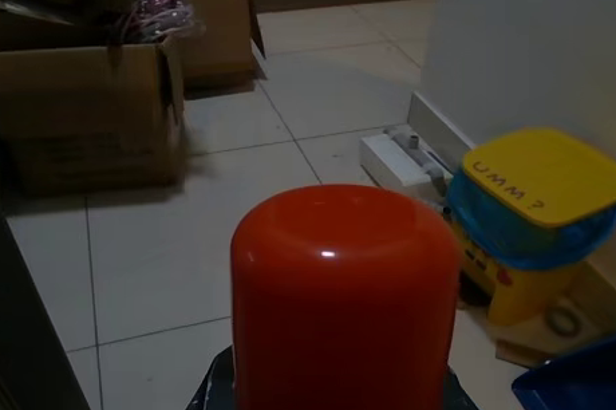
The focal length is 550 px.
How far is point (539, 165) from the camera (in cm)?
90.1
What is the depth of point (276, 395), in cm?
6.2
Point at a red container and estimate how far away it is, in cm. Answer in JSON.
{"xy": [318, 311], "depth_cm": 5.8}
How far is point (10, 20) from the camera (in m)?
1.026
